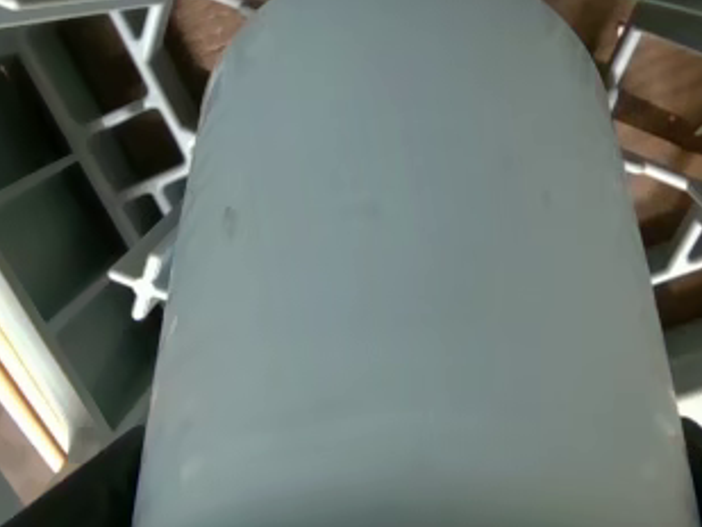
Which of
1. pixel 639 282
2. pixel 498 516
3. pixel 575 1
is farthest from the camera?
pixel 575 1

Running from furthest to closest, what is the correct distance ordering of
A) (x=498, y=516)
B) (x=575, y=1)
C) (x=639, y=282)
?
(x=575, y=1) → (x=639, y=282) → (x=498, y=516)

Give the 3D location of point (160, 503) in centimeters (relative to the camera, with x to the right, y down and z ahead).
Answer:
(-1.8, 2.3, 7.3)

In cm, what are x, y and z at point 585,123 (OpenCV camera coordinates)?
(3.0, -1.8, 9.2)

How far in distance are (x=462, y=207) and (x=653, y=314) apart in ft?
0.095

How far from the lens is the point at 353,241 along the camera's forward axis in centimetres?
7.6

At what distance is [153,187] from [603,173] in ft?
0.465

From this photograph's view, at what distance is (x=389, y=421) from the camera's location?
6.7 cm

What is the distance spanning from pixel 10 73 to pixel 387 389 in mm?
164

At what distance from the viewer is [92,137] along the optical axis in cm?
20.3

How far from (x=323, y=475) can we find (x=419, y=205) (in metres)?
0.029

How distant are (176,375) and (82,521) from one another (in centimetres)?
1.6

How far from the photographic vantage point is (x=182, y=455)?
0.242 feet

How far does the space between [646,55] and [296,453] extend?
0.528 ft

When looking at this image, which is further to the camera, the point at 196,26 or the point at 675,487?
the point at 196,26

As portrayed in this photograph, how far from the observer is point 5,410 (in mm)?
253

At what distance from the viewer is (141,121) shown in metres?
0.207

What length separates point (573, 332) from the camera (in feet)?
0.245

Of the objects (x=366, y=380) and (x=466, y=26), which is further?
(x=466, y=26)

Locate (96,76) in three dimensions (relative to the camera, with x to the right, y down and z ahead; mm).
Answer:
(-71, -52, 206)

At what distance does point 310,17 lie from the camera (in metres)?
0.097

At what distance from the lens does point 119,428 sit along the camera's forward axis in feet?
0.604
